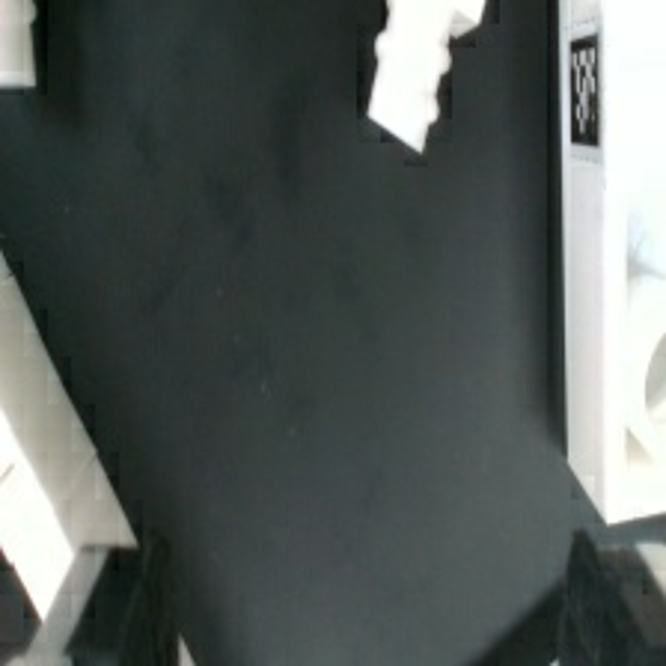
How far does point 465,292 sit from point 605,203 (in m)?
0.050

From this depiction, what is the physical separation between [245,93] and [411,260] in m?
0.071

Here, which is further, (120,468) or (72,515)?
(120,468)

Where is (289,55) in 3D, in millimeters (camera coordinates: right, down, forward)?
(-17, -55, 170)

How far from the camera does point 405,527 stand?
193mm

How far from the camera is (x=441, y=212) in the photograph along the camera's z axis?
177 millimetres

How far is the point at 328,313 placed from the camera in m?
0.182

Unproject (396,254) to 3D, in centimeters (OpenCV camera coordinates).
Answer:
(2.3, -1.6, 17.9)

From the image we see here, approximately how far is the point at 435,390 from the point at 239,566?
0.297 ft

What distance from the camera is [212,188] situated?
176 millimetres

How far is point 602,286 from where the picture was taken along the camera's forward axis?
0.505 feet

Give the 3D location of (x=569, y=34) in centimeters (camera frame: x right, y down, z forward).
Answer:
(7.9, -5.7, 16.2)

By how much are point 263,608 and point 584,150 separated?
0.514 feet

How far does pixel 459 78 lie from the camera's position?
0.557 feet

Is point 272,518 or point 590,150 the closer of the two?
point 590,150

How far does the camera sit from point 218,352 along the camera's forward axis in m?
0.184

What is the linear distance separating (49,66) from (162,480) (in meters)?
0.096

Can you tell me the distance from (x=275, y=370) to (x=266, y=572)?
50mm

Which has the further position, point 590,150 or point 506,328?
point 506,328

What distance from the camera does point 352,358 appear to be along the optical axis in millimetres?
184

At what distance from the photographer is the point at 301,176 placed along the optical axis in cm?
17.5
